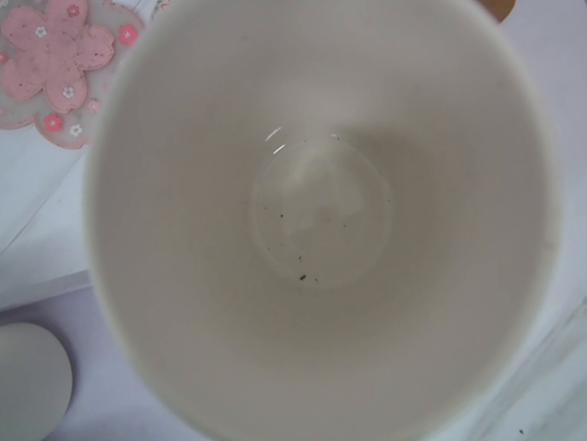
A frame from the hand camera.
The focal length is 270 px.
Question: Say which is more distant from the camera: the spot at [543, 440] or the spot at [54, 95]. Reply in plain English.
Answer: The spot at [54, 95] sits farther back.

Question: checking depth order, the spot at [80, 269] or the spot at [0, 433] nearer the camera? Reply in plain English.
Answer: It's the spot at [0, 433].

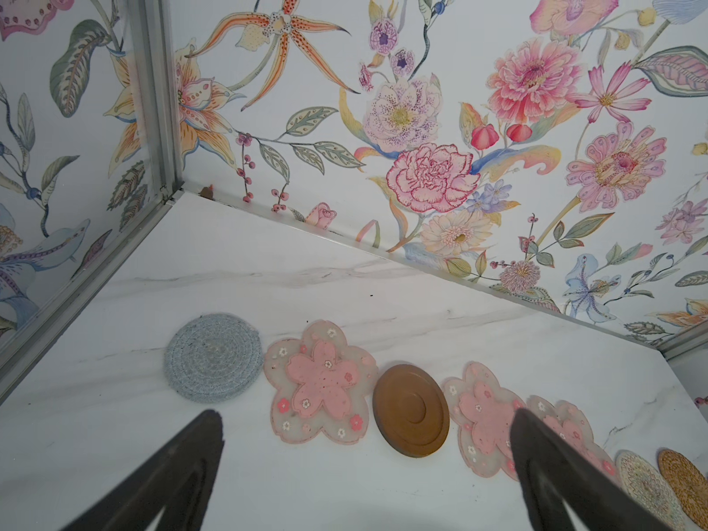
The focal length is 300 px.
Question: Say which is more distant from the camera: the spot at [346, 84] or the spot at [556, 373]. Reply in plain English.
Answer: The spot at [556, 373] sits farther back.

Question: checking depth order, the spot at [359, 431] or the spot at [703, 475] nearer the camera? Reply in plain English.
Answer: It's the spot at [359, 431].

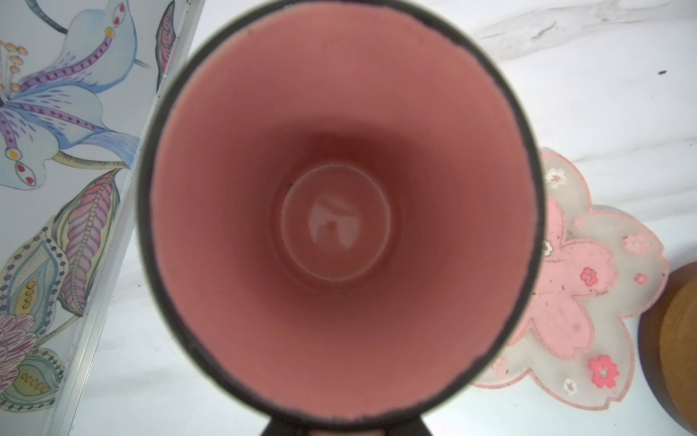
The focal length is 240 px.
Question: Say which is more distant from the camera: the spot at [604, 303] or the spot at [101, 193]. Reply in plain English.
Answer: The spot at [101, 193] sits farther back.

Question: checking depth order, the spot at [100, 112] or the spot at [585, 308] nearer the camera? Reply in plain English.
Answer: It's the spot at [585, 308].

